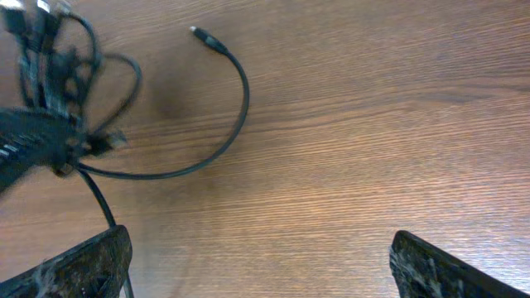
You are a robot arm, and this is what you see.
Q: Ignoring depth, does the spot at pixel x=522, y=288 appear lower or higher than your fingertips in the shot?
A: lower
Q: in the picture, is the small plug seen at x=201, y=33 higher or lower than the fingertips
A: higher
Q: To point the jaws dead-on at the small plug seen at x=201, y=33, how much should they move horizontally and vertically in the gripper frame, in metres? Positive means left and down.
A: [0.079, -0.062]
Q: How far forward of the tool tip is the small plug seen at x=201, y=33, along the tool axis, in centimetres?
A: 29.4
